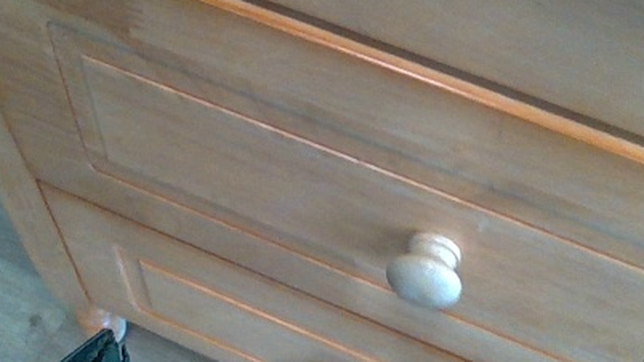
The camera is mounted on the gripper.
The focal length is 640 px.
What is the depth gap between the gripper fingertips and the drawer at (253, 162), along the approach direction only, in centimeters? About 12.1 cm.
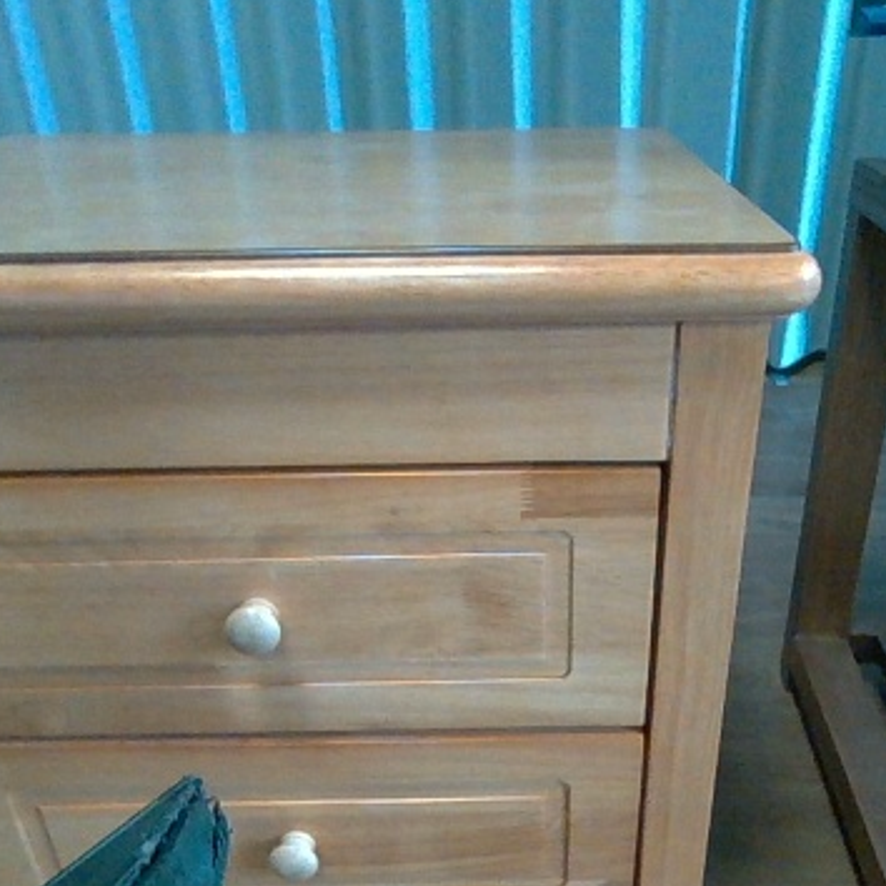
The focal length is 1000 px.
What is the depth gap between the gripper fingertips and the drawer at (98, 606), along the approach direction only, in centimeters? About 31.6 cm.
